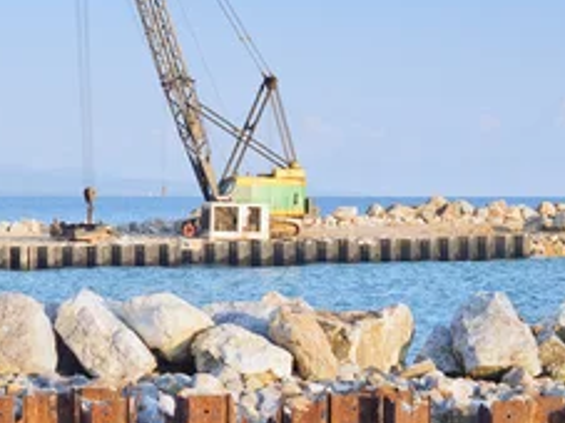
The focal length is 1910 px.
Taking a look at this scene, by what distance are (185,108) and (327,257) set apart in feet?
29.1

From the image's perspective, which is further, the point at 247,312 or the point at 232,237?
the point at 232,237

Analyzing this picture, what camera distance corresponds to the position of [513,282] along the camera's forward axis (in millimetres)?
54953

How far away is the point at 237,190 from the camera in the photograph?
2662 inches

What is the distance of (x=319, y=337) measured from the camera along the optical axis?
19.6 m

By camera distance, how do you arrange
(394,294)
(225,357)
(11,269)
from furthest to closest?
(11,269)
(394,294)
(225,357)

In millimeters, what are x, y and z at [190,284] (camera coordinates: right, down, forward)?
(-2514, 2007, 52358)

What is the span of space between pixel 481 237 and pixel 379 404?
52.1 metres

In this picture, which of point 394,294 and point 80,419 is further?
point 394,294

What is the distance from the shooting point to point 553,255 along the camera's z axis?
72052mm

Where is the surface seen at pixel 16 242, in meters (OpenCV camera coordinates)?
(-9.14, 1.09, 65.42)

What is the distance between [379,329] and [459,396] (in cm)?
297

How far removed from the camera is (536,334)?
2121 cm

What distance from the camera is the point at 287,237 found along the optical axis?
66676mm

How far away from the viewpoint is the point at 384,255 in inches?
2571

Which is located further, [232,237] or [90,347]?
[232,237]

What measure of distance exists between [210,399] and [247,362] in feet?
10.1

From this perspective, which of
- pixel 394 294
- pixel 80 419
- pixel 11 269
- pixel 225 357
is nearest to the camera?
pixel 80 419

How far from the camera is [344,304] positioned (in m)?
43.9

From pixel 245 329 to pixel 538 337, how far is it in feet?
11.0

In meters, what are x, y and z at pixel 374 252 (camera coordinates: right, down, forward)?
(3.06, 1.36, 64.70)

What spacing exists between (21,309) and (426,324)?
17429mm

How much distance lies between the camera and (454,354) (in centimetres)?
2064
